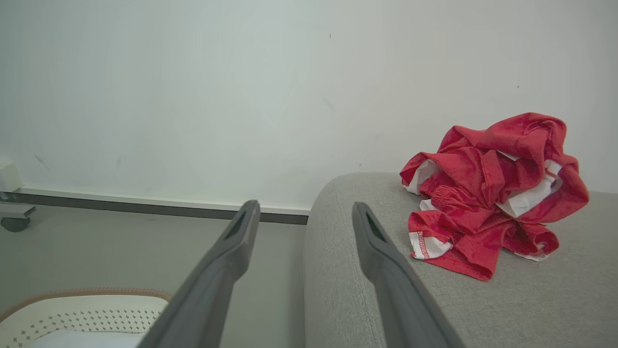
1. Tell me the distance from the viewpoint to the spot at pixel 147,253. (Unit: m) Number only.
0.68
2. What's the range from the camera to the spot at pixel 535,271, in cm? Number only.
26
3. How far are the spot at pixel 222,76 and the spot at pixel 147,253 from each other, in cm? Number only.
54
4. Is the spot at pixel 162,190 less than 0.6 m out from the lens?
nope
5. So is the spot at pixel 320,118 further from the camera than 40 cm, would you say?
yep
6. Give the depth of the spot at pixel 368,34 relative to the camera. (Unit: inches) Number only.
22
